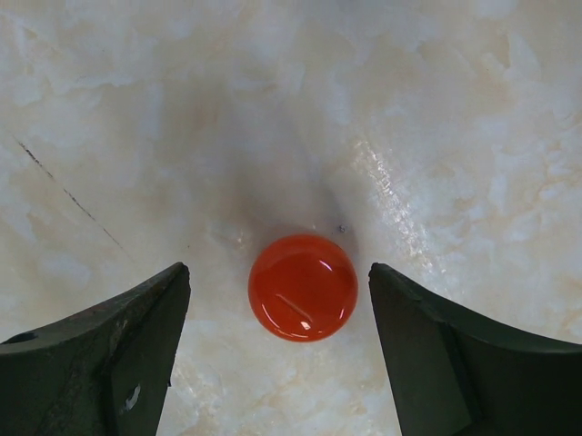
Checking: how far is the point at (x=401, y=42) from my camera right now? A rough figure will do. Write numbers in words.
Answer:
Fifteen centimetres.
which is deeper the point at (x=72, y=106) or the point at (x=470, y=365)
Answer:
The point at (x=72, y=106).
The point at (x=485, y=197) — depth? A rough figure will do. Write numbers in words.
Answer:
Sixteen centimetres.
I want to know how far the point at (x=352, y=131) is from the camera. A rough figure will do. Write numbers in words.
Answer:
Sixteen centimetres.
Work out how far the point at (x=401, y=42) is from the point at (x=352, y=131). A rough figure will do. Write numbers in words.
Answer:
Four centimetres.
